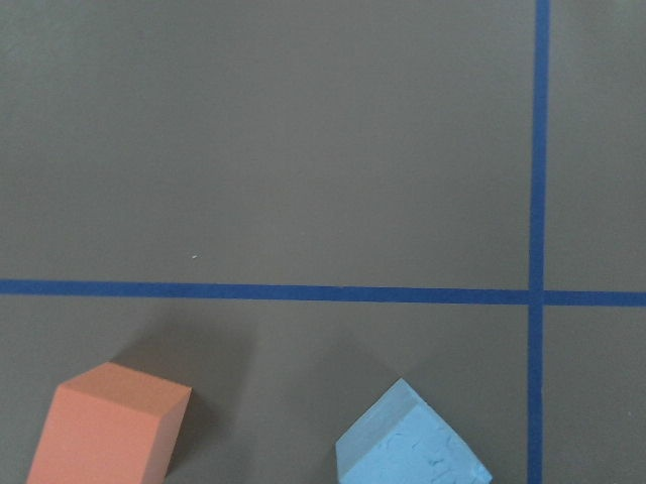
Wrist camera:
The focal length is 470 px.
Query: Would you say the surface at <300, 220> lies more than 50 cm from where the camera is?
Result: No.
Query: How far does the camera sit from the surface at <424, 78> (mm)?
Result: 312 mm.
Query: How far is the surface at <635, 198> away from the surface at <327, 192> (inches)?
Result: 8.0 in.
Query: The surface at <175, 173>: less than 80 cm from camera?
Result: Yes.
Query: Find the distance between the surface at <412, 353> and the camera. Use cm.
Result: 30.5 cm.
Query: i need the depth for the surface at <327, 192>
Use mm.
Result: 310 mm.
